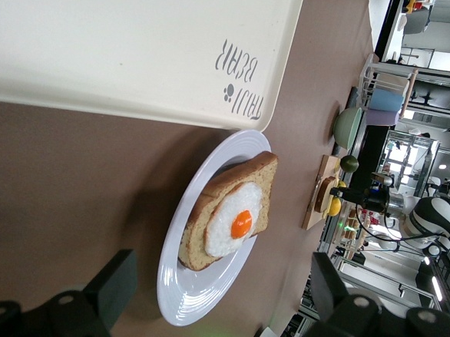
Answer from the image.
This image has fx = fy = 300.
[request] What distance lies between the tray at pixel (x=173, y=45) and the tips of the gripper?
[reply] 16.3 centimetres
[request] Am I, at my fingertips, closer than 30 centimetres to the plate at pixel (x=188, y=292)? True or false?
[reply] true
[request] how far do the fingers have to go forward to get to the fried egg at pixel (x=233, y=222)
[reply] 15.1 centimetres
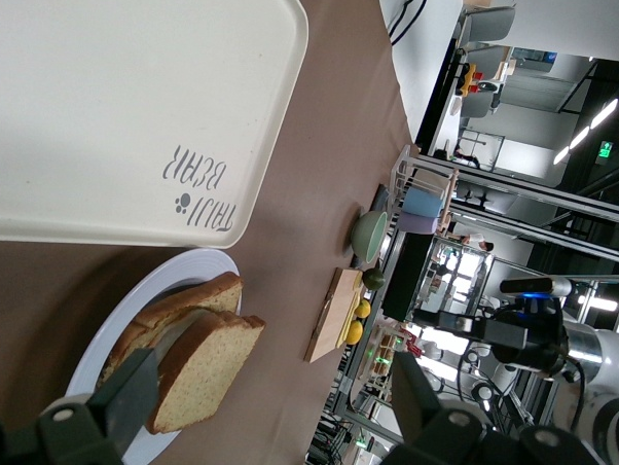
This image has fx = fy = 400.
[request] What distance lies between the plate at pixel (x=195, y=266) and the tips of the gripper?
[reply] 20.7 centimetres
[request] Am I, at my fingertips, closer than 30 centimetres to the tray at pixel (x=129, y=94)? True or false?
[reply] true
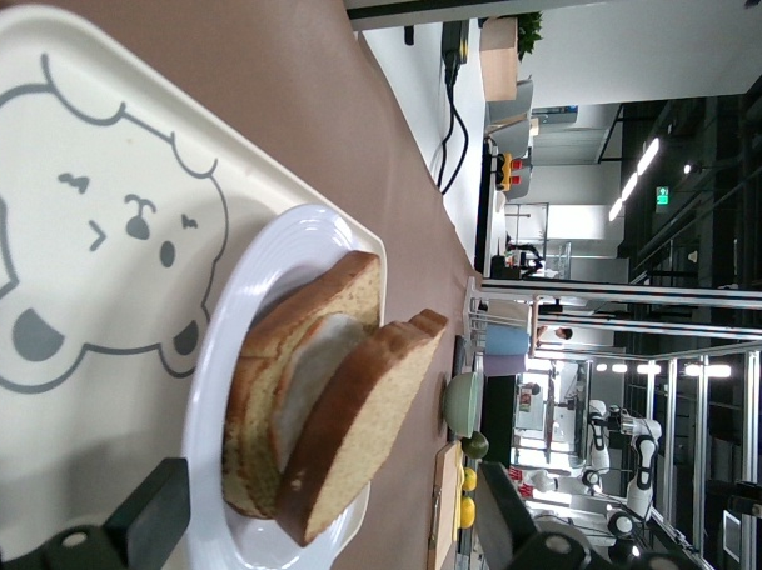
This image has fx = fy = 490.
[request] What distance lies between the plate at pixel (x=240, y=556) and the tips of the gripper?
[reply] 8.5 centimetres
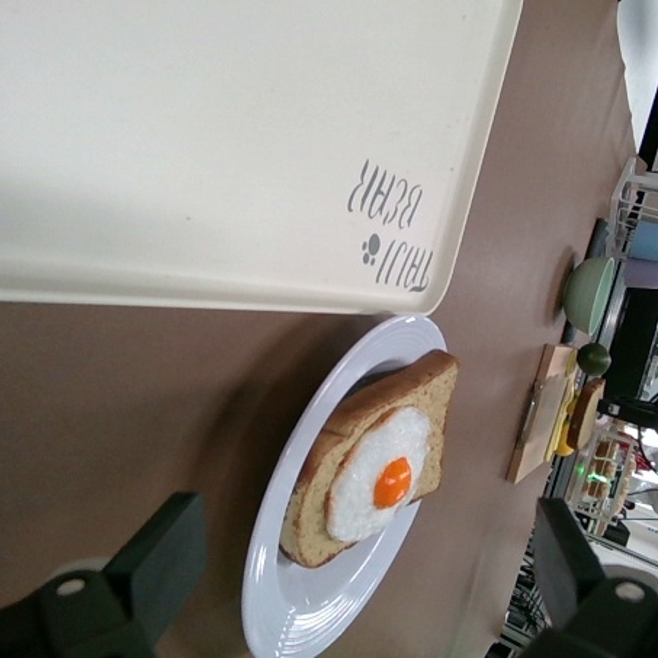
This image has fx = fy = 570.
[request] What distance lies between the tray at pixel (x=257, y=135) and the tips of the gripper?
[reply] 16.0 centimetres
